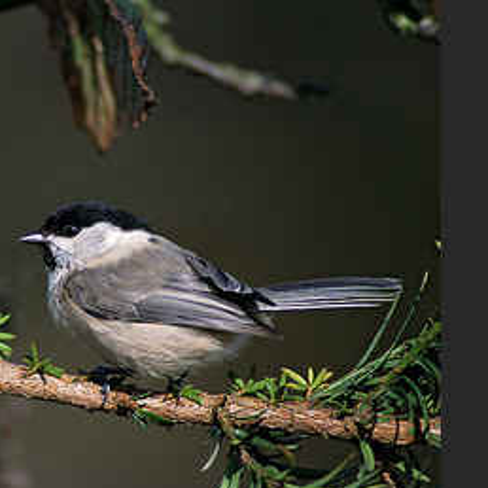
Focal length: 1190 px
Operator: Quick check: the willow tit wider than 3 inches?
Robot: No
Operator: Tell me how far into the scene the willow tit sits, measured from the camera. (Unit: inches)
Robot: 14.6 inches
Operator: real length of the willow tit in inches?
Robot: 4.6 inches
